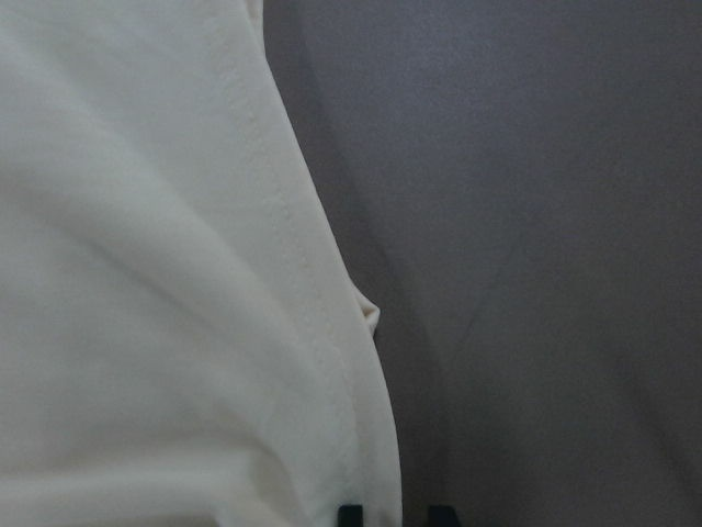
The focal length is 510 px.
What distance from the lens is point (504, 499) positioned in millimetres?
155

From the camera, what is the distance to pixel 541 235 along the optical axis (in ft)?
0.581

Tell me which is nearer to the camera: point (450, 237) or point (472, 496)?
point (472, 496)

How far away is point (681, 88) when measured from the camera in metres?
0.188

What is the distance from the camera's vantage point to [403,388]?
0.166 m

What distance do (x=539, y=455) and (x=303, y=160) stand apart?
128 mm

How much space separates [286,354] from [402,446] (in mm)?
47

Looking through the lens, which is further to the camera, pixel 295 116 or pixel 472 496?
pixel 295 116

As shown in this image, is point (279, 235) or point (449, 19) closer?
point (279, 235)

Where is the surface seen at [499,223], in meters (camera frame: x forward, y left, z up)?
(0.179, -0.052, 0.014)

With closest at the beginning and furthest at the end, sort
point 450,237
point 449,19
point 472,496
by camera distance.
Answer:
point 472,496 < point 450,237 < point 449,19

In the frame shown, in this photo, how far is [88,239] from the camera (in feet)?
0.583

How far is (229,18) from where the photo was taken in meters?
0.201

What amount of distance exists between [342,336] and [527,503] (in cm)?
7.5

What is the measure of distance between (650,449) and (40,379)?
197 mm

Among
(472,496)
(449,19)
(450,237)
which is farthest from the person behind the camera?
(449,19)

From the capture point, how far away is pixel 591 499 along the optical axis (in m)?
0.153

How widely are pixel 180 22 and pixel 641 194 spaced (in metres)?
0.188

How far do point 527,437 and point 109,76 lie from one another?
202mm

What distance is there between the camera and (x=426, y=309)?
0.566ft

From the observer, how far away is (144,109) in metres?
0.194

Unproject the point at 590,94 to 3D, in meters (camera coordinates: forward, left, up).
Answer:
(0.190, -0.089, 0.063)

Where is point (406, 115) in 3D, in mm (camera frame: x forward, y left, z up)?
(193, -21, 56)
